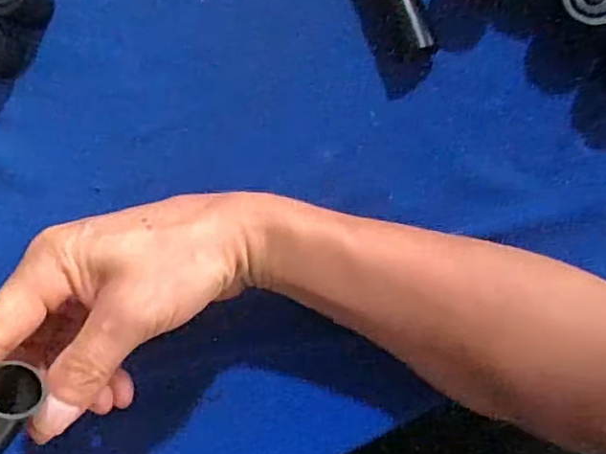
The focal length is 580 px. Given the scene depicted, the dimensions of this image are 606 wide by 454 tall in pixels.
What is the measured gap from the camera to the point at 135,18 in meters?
0.368

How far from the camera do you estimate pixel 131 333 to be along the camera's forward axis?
0.253m

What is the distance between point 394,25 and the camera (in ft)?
1.083

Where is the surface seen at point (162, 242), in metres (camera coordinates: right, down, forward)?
(-0.062, 0.007, 0.259)

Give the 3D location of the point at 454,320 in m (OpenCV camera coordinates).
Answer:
(0.071, 0.044, 0.271)

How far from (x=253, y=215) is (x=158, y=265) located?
1.94 inches

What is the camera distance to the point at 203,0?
360mm

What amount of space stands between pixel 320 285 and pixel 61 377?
12.3cm

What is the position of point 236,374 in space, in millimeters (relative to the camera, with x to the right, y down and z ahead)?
(-40, 89, 348)

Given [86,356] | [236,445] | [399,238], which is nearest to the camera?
[86,356]

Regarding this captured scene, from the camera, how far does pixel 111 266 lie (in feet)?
0.828

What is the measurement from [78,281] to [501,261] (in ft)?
0.625

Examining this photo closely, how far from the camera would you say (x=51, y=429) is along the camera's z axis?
0.249 m

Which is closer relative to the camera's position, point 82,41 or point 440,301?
point 440,301

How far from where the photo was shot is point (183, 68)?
1.196 feet

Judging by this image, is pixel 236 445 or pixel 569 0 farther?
pixel 236 445

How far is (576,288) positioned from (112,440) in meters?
0.276

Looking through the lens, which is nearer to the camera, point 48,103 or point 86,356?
point 86,356

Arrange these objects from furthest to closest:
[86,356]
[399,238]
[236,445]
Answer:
[236,445] > [399,238] > [86,356]

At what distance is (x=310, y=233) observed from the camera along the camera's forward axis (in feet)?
0.911

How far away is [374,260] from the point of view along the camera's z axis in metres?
0.279

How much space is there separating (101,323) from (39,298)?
0.028 meters
